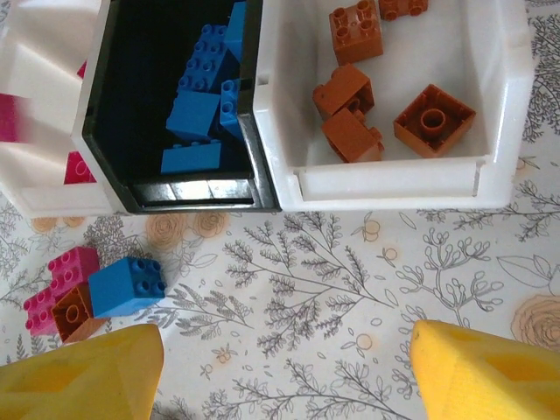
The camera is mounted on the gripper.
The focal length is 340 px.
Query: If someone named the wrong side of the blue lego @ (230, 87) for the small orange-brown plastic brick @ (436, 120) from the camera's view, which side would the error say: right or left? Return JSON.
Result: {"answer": "left"}
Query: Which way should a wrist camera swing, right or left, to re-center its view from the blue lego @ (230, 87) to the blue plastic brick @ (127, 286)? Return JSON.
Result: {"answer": "left"}
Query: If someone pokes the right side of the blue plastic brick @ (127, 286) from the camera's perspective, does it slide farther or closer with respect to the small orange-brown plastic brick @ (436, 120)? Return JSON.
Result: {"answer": "farther"}
